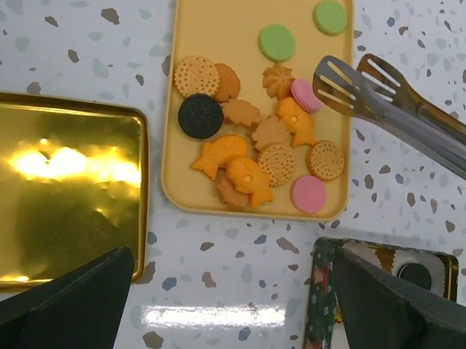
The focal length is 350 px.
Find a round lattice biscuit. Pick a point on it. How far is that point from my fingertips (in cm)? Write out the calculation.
Where the fingertips would meet: at (231, 253), depth: about 14.8 cm
Round lattice biscuit: at (277, 162), depth: about 38.2 cm
Ahead = object depth - fingertip depth = 38.2 - 14.8 = 23.4 cm
Right of the fingertips: about 3.7 cm
Down from the fingertips: about -6.2 cm
Straight-line distance = sqrt(ahead^2 + right^2 + down^2) = sqrt(23.4^2 + 3.7^2 + (-6.2)^2) = 24.5 cm
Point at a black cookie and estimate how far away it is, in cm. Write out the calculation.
Location: (200, 115)
Edge pixels: (180, 106), (220, 126)
Size in pixels = sqrt((220 - 180)^2 + (126 - 106)^2) = 45 px
True size: about 4.4 cm
Depth = focal length * true size / size in pixels = 350 * 4.4 / 45 = 34.2 cm
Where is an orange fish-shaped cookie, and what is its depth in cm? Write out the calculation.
Location: (229, 146)
Edge pixels: (198, 170), (241, 137)
Size in pixels = sqrt((241 - 198)^2 + (170 - 137)^2) = 54 px
True size: about 5.7 cm
Depth = focal length * true size / size in pixels = 350 * 5.7 / 54 = 36.9 cm
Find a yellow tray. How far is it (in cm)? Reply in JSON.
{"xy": [221, 16], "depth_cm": 39.2}
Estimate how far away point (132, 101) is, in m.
0.35
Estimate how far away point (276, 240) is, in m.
0.40
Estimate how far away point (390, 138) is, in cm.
46.1
